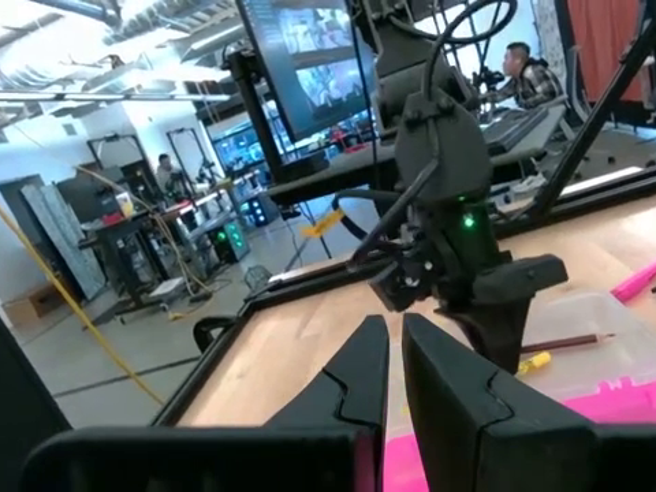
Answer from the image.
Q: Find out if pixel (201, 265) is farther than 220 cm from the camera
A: yes
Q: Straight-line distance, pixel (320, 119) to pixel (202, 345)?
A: 73.7 cm
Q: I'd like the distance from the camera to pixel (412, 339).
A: 9.1 cm
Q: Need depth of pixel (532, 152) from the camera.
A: 90.0 cm
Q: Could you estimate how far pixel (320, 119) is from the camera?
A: 122.6 cm
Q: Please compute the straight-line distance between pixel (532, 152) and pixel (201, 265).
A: 339.2 cm
